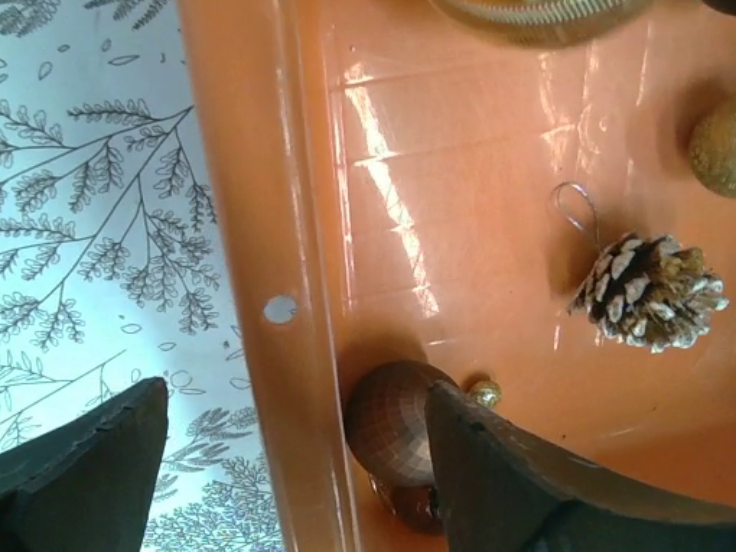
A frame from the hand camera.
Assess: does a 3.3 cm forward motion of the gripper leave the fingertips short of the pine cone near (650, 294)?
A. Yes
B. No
A.
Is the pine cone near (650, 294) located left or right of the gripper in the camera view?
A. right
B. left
A.
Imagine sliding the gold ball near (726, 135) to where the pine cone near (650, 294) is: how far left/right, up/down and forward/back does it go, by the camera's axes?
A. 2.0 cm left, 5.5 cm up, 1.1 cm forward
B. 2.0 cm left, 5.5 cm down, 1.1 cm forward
B.
